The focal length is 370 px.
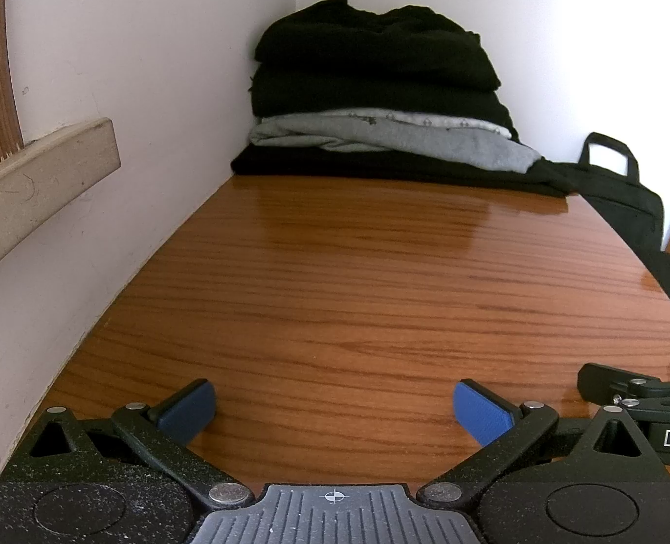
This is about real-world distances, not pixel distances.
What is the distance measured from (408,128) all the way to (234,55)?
23.6cm

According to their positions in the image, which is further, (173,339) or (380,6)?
(380,6)

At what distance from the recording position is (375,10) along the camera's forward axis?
57.9cm

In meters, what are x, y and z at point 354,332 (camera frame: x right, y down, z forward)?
(0.011, 0.033, 0.195)

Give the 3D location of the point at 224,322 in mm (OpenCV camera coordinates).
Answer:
(-64, 29, 201)

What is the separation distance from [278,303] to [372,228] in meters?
0.11

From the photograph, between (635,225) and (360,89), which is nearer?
(360,89)

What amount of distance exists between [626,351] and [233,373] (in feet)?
0.78

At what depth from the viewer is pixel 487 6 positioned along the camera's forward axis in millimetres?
543

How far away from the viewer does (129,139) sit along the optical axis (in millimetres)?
229

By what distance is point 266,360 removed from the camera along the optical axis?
0.18m

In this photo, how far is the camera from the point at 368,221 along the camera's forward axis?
303 mm

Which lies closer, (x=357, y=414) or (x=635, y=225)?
(x=357, y=414)

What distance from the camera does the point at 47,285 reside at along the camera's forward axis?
0.16 meters

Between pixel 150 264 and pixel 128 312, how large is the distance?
0.06 metres

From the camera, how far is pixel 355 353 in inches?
7.17

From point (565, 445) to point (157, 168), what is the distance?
0.32m

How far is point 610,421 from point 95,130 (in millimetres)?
245

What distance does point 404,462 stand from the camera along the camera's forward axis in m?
0.13

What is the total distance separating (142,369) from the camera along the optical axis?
169 mm

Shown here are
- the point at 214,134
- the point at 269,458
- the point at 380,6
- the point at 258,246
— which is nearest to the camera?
the point at 269,458

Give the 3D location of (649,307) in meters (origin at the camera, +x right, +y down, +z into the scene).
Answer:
(0.252, 0.026, 0.207)

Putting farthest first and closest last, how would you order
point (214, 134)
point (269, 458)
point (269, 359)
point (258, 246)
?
1. point (214, 134)
2. point (258, 246)
3. point (269, 359)
4. point (269, 458)
